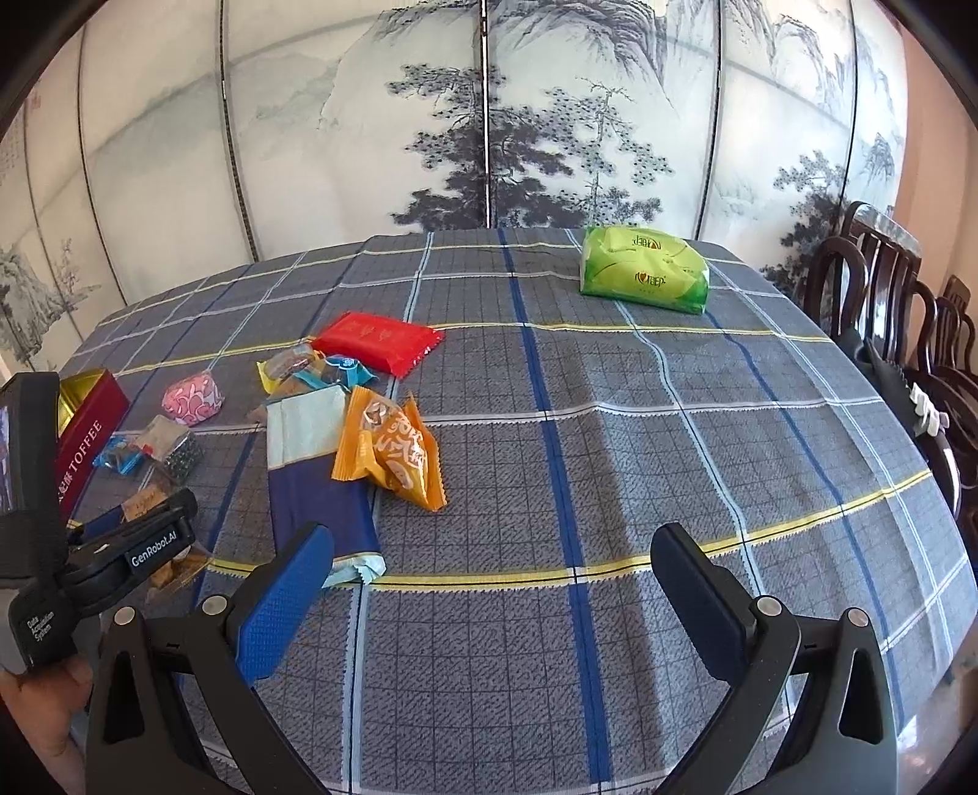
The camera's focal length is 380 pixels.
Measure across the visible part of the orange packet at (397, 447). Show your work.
Real size: about 5.2 cm
Endpoints: (388, 489), (410, 397)
Size in the image = sqrt((410 - 388)^2 + (489 - 397)^2) = 95 px
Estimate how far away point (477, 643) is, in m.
0.145
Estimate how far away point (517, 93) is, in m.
0.471
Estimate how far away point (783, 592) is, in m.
0.144
